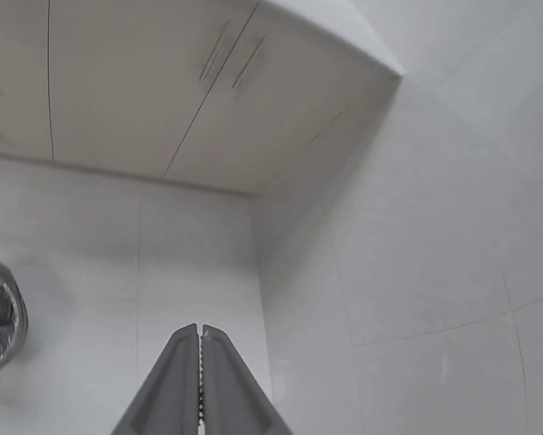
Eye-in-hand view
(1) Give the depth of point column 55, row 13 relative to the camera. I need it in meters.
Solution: 0.326
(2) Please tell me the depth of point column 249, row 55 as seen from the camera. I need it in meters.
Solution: 0.534
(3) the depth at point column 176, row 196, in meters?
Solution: 1.060
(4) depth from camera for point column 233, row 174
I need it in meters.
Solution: 0.963
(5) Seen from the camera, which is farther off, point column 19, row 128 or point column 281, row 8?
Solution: point column 19, row 128
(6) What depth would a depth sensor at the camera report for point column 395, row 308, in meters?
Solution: 0.652
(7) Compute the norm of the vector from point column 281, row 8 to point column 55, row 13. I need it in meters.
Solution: 0.426
